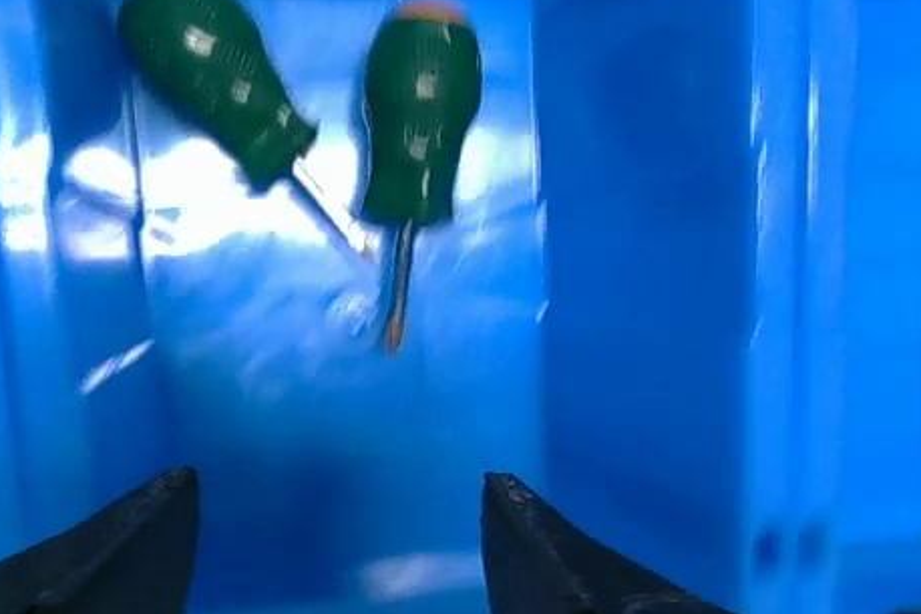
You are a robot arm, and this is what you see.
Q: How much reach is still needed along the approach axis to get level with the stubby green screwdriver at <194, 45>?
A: 12.1 cm
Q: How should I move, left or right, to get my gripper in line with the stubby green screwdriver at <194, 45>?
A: left
